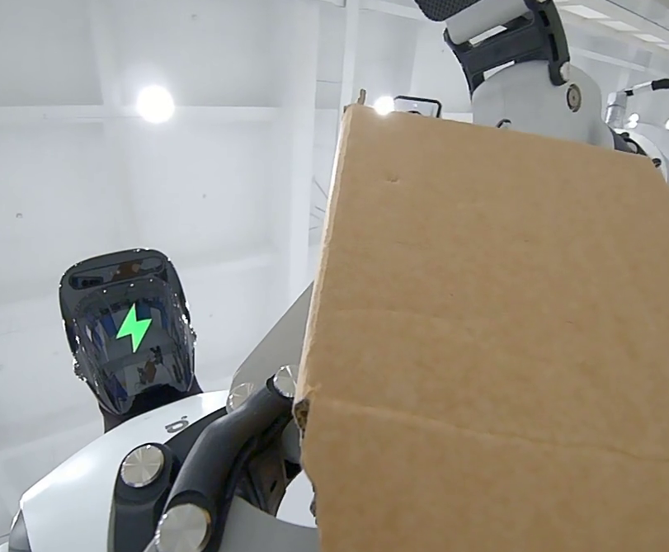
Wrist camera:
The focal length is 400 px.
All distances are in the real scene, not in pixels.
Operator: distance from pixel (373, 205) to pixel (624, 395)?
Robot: 0.2 ft
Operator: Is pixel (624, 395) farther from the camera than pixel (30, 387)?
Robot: no
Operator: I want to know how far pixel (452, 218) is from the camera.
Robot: 0.3 ft
